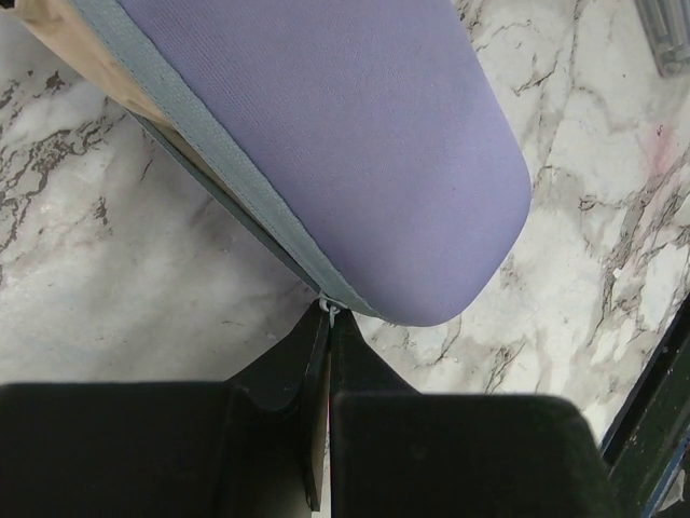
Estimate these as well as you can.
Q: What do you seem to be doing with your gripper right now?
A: Gripping a pouch's zipper pull
Q: Which one's further back, the spot at 548,332 or the spot seen at 356,141? Format: JSON
A: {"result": "spot at 548,332"}
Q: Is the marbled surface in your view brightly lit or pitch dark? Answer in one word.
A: Bright
Q: Give me the depth of the spot at 349,214. Answer in centimeters. Roughly is fine. Format: JSON
A: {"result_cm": 10}
Q: Quick one: depth of the spot at 504,243, in centimeters? Roughly is fine. Format: JSON
A: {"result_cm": 12}
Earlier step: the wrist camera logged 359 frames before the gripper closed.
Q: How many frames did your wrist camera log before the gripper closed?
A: My wrist camera logged 359 frames before the gripper closed.
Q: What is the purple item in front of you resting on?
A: A marble-patterned surface
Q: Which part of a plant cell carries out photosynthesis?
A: The chloroplast
